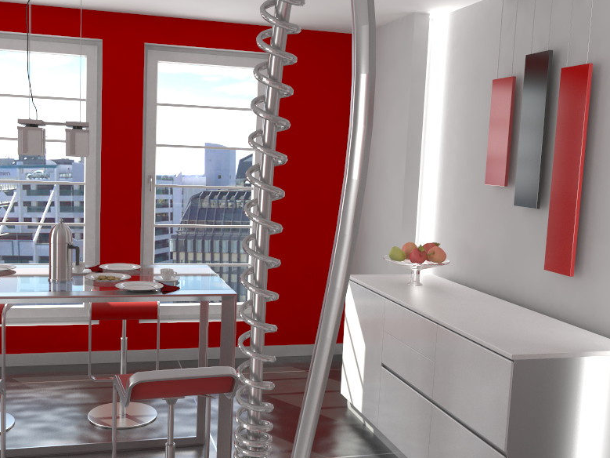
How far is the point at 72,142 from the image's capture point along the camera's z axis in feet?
9.95

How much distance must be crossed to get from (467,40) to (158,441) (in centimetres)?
304

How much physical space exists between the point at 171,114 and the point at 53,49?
3.15ft

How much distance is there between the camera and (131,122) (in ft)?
16.7

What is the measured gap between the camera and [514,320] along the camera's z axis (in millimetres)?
3381

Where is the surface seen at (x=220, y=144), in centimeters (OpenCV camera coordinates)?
(-67, -66, 544)

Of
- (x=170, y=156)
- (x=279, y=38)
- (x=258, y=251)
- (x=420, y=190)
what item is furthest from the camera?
(x=170, y=156)

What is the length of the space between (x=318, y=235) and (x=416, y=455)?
7.97 ft

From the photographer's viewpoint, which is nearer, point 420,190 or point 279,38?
point 279,38

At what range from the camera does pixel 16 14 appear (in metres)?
4.78

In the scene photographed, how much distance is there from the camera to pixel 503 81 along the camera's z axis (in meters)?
3.94

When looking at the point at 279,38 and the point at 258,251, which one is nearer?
the point at 279,38

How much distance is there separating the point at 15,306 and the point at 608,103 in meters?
4.17

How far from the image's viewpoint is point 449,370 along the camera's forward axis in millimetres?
3215

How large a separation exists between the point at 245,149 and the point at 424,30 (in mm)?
1659

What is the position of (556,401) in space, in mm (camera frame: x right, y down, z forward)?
(1014, 698, 2849)

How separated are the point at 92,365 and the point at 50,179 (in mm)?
1419

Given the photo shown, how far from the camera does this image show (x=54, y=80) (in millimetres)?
5015

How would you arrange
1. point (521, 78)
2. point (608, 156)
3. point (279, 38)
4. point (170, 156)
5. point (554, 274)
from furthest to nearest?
point (170, 156), point (521, 78), point (554, 274), point (608, 156), point (279, 38)

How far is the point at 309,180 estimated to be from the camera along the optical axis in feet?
18.2

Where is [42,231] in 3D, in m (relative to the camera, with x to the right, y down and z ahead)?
(-1.96, 0.02, 5.11)

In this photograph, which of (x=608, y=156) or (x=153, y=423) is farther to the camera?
(x=153, y=423)

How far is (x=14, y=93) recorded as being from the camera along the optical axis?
494 cm
